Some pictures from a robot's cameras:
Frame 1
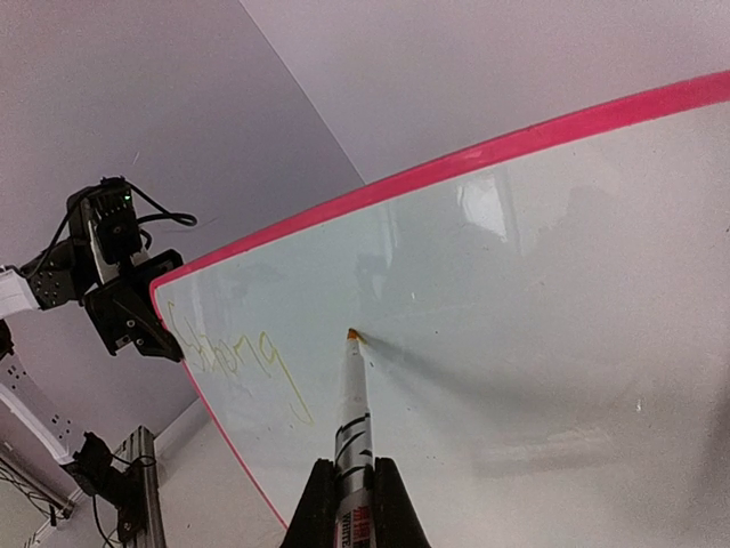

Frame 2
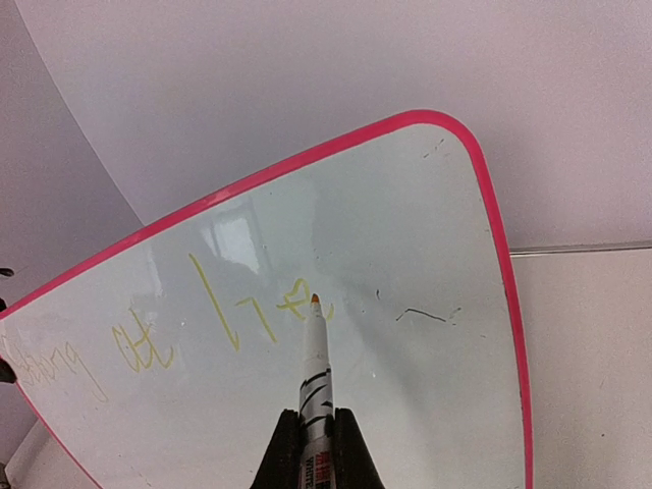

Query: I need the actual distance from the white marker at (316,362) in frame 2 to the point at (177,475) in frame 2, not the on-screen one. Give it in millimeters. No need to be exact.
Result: 226 millimetres
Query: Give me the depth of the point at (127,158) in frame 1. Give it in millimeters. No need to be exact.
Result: 664 millimetres
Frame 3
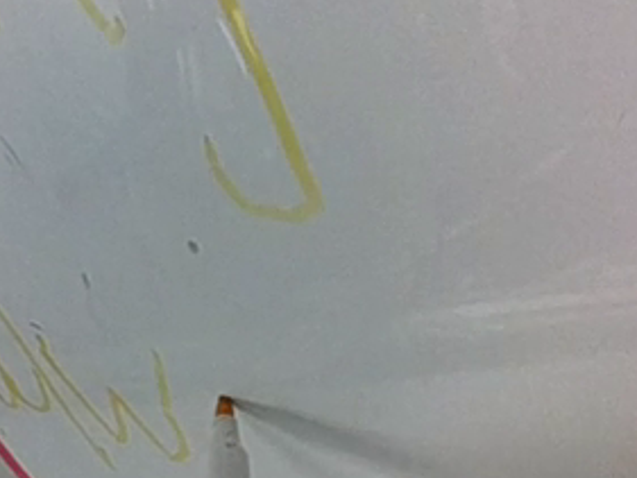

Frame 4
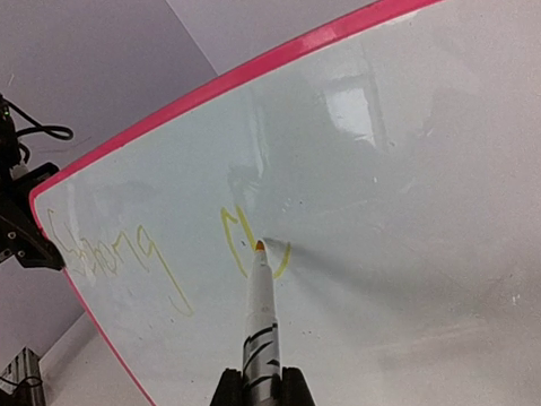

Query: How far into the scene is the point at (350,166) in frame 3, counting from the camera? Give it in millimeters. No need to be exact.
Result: 94 millimetres
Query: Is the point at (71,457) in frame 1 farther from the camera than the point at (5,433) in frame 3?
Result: Yes
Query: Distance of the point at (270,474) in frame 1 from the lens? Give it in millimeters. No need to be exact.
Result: 266 millimetres
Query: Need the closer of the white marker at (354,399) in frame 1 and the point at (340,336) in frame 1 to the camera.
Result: The white marker at (354,399) in frame 1
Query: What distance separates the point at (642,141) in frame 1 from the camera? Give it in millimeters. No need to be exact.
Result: 65 millimetres
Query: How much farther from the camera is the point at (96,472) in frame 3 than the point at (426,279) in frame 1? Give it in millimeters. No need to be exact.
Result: 77 millimetres
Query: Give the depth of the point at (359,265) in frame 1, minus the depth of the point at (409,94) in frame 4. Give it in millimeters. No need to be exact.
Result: 35 millimetres
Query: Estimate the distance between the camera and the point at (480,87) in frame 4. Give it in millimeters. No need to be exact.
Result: 85 millimetres
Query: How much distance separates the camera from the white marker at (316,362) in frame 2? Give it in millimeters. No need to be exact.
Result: 109 millimetres
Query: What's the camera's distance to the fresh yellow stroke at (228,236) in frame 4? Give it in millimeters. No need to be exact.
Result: 157 millimetres
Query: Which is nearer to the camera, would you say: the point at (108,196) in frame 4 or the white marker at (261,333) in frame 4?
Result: The white marker at (261,333) in frame 4
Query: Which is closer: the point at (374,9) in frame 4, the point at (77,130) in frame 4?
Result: The point at (374,9) in frame 4
